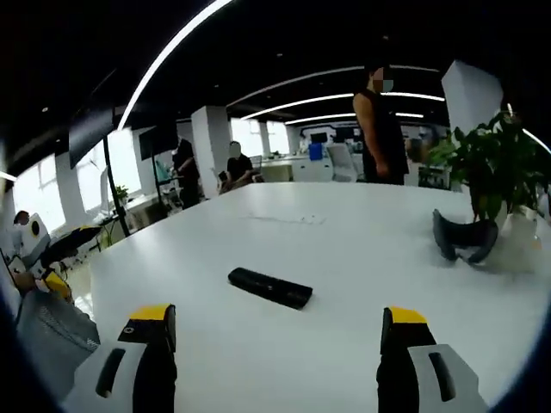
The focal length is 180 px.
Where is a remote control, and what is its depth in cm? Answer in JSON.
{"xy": [269, 287], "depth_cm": 26.4}
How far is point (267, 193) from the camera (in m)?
0.963
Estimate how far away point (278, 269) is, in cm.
33.1
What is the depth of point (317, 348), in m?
0.168
